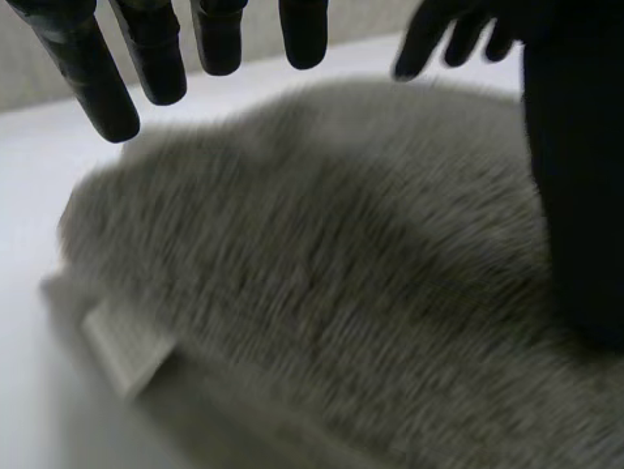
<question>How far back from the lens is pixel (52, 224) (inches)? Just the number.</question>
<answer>17.5</answer>
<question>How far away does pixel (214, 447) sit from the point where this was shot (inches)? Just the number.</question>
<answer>11.6</answer>
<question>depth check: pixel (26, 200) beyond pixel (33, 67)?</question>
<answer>no</answer>
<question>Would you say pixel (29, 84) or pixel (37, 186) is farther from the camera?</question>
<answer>pixel (29, 84)</answer>
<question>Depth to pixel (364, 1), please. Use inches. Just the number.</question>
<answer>32.4</answer>
